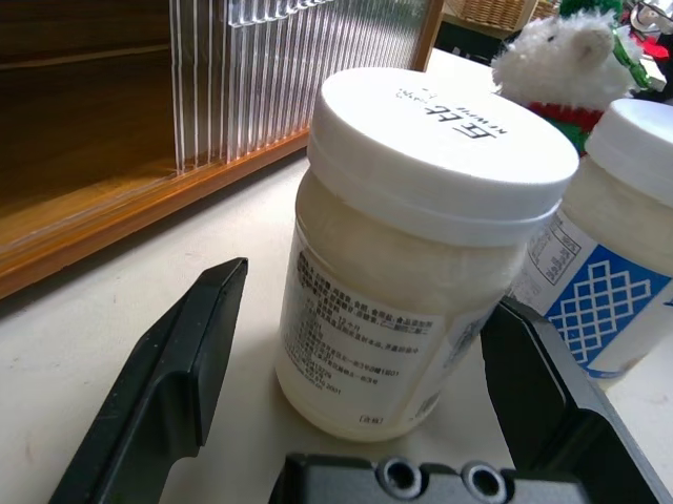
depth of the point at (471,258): 7.7 cm
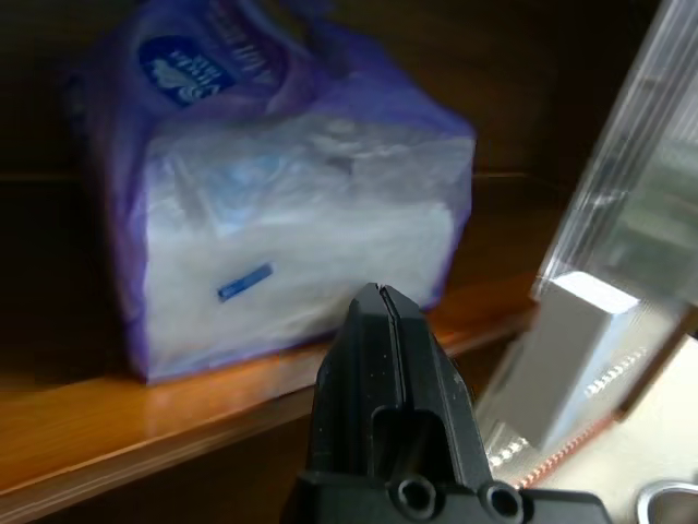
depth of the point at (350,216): 12.1 cm
